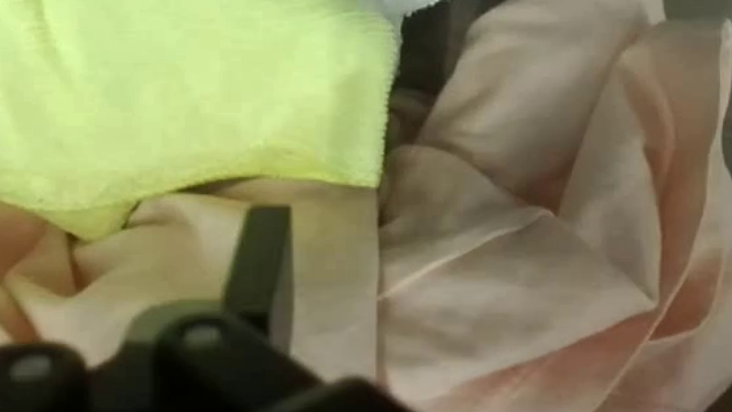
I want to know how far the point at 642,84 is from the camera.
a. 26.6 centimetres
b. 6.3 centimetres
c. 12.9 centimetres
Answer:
a. 26.6 centimetres
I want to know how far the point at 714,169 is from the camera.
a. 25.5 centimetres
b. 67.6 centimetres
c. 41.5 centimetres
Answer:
a. 25.5 centimetres
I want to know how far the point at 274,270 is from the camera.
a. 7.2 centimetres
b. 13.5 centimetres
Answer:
b. 13.5 centimetres
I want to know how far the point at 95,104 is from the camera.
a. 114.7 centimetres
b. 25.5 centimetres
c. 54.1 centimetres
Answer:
b. 25.5 centimetres
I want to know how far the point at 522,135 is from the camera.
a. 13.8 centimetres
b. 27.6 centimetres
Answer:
b. 27.6 centimetres
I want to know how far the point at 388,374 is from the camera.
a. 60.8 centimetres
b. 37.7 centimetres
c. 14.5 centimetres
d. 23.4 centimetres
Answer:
d. 23.4 centimetres
